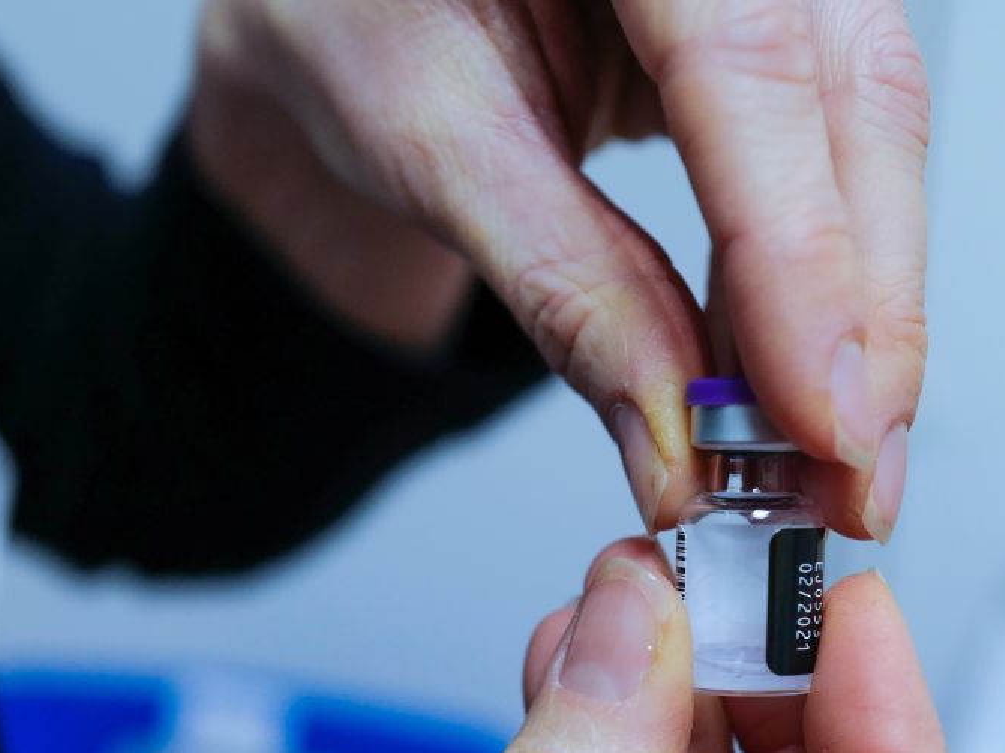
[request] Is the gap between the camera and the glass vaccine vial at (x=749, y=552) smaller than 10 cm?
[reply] nope
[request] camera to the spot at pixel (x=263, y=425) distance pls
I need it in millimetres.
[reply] 383 mm
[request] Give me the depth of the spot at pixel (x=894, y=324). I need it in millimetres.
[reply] 238 mm
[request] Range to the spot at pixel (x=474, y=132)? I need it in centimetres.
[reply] 25.7 cm
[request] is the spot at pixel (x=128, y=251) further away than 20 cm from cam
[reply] yep
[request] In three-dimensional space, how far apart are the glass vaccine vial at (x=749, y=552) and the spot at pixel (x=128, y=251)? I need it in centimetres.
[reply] 19.0 cm
